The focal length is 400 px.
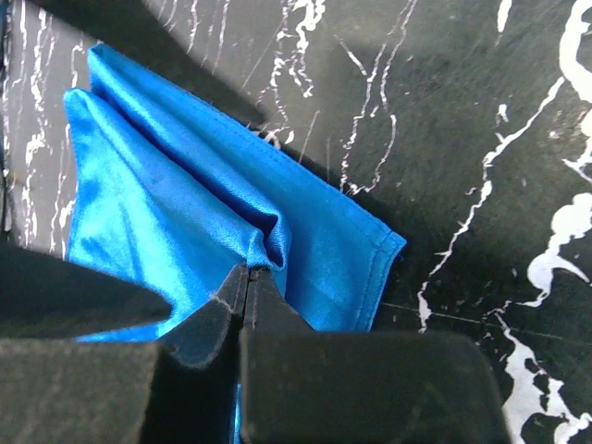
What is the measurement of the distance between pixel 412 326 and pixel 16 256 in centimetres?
14.4

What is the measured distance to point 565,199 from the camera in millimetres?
112

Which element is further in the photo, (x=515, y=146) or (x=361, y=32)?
(x=361, y=32)

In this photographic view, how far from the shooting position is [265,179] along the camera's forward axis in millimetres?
176

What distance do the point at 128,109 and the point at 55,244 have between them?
217 millimetres

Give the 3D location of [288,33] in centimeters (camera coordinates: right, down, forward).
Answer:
(-0.3, -7.8, 16.7)

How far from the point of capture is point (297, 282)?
16.8 cm

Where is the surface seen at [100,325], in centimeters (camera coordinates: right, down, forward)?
(-6.5, 3.4, 12.8)

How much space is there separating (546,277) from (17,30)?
19.80 inches

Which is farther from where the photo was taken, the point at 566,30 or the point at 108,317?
the point at 108,317

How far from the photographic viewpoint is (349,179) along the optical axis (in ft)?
0.507

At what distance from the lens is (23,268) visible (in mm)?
134

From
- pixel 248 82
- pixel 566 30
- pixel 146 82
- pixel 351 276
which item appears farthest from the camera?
pixel 146 82

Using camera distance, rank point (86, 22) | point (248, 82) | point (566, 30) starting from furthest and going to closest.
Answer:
point (248, 82), point (566, 30), point (86, 22)

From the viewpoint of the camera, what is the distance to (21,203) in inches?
17.30

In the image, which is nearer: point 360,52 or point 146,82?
point 360,52

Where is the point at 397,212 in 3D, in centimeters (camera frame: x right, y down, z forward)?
(3.5, -0.3, 14.3)

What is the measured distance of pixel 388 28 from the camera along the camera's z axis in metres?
0.139

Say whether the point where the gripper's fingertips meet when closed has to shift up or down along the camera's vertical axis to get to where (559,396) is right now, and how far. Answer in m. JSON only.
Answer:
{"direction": "down", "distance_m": 0.030}

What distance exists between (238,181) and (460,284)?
10.0 cm

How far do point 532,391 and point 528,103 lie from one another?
83 millimetres

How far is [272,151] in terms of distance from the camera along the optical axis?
6.84 inches

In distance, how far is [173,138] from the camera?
0.673 ft

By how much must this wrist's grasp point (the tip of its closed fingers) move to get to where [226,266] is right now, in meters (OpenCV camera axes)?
(-0.016, 0.002, 0.040)

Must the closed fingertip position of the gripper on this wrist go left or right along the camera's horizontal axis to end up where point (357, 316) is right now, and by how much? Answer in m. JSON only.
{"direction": "right", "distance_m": 0.040}

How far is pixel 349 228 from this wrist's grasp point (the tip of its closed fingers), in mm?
41

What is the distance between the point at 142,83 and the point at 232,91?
0.068 meters
